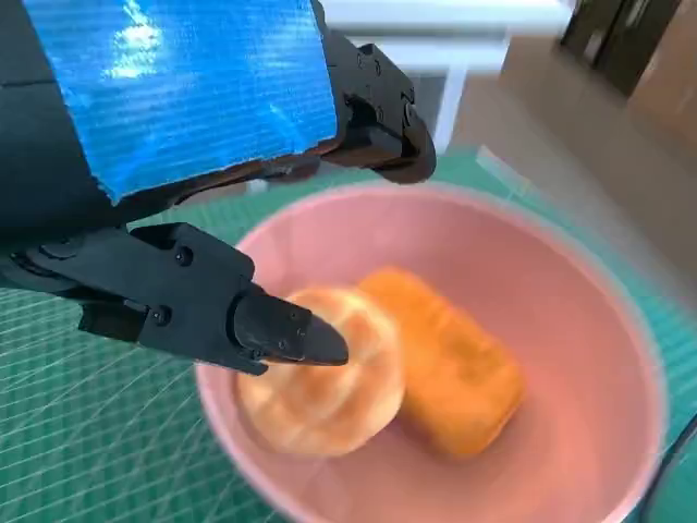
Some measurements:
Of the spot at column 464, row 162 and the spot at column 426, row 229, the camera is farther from the spot at column 464, row 162.
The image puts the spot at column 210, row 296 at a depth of 3.6 inches.
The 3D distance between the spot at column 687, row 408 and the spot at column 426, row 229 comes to 7.9 inches.
